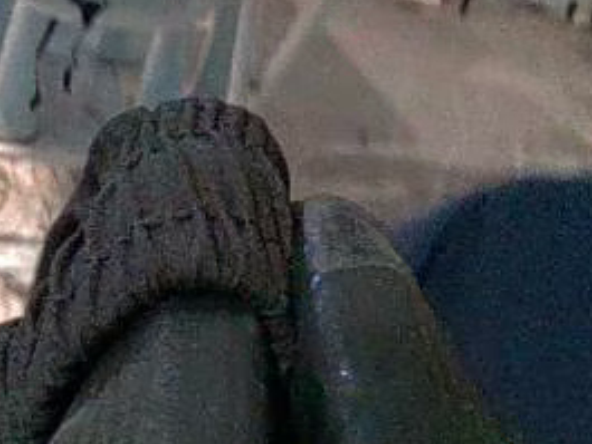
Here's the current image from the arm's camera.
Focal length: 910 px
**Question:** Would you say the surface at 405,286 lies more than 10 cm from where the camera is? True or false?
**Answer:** False

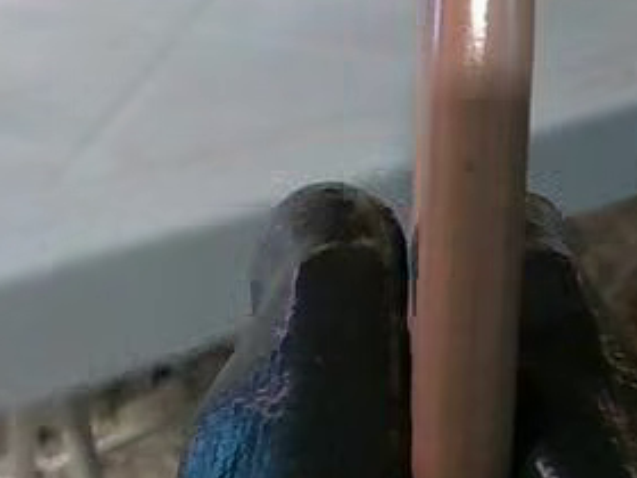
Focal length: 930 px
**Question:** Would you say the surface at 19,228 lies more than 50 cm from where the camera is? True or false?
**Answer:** False

